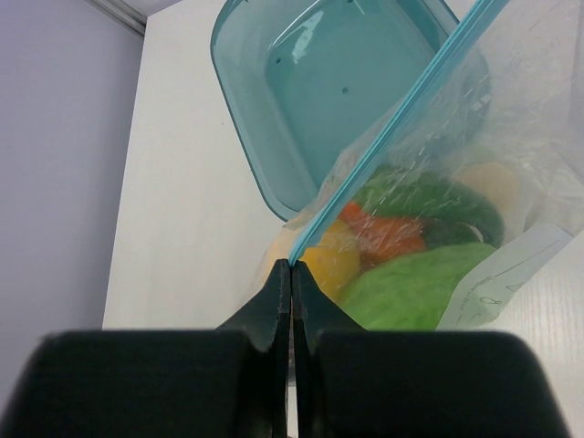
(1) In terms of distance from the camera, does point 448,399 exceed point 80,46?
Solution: No
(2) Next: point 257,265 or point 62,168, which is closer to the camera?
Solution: Point 257,265
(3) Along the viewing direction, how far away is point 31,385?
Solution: 0.031 meters
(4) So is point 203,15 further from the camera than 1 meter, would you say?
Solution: No
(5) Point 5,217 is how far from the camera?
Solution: 0.569 meters
